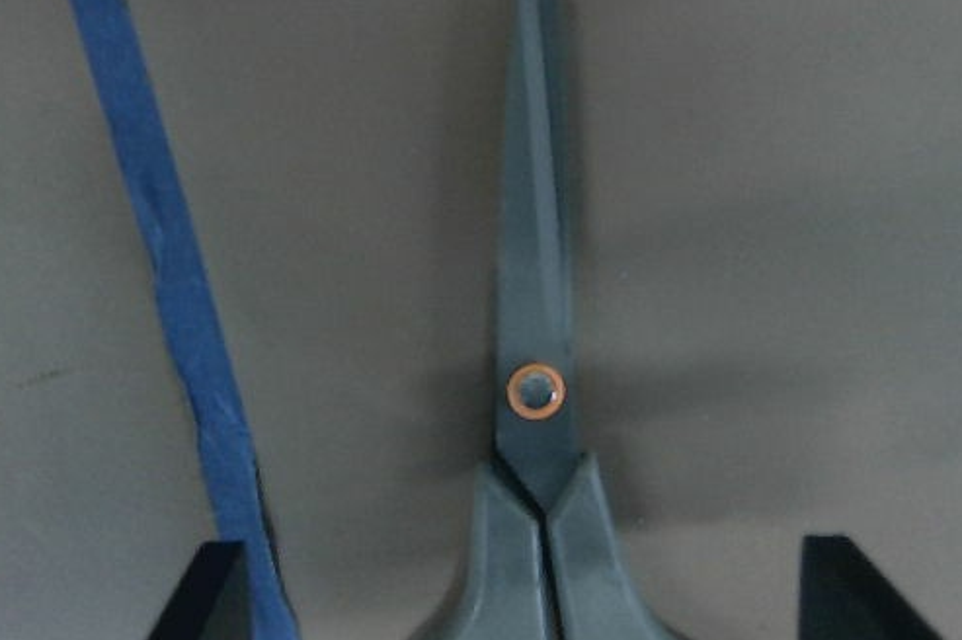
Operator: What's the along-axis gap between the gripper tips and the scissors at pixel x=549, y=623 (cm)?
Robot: 1.4 centimetres forward.
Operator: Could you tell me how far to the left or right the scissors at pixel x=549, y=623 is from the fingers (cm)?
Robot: It comes to 0.7 centimetres right.
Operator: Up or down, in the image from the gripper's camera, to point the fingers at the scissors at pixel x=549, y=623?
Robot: Move the hand down.
